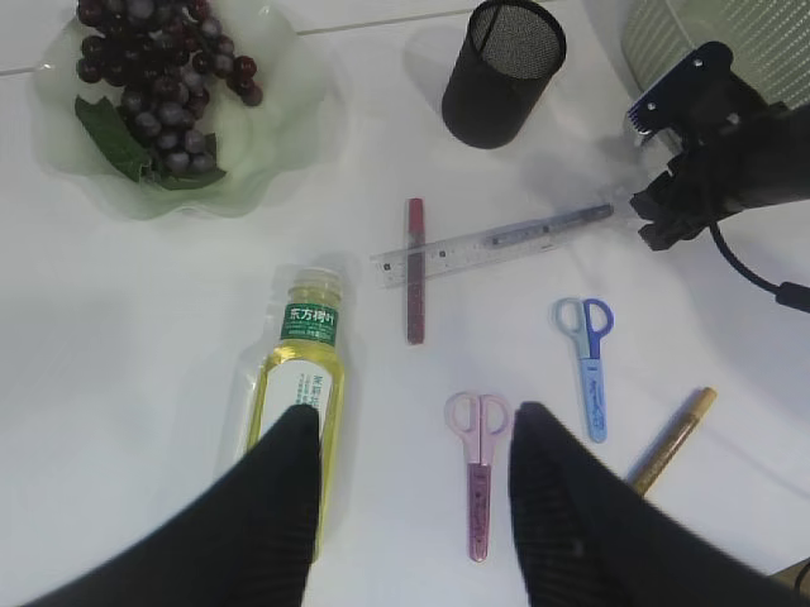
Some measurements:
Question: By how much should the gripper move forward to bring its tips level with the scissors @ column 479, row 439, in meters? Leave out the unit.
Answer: 0.318

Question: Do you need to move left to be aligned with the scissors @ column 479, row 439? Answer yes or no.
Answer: No.

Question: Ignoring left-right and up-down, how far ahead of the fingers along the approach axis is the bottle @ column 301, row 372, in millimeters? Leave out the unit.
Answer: 276

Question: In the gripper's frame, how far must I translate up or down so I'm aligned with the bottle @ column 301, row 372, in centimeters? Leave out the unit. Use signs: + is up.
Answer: -13.9

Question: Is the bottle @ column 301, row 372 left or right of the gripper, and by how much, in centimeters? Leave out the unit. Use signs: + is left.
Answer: +7.5

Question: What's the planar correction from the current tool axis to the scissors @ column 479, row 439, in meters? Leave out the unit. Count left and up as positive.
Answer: -0.054, -0.222

